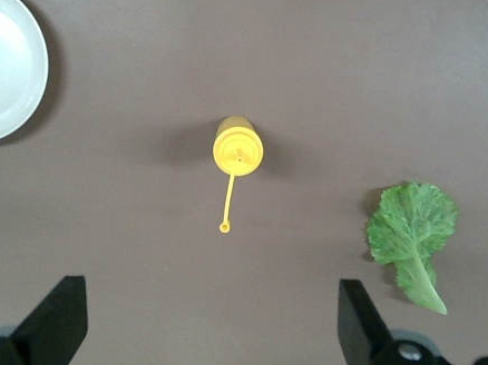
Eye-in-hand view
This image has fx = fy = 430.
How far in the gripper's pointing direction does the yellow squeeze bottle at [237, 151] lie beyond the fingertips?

~23.9 centimetres

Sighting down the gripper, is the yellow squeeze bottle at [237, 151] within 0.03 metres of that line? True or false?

true

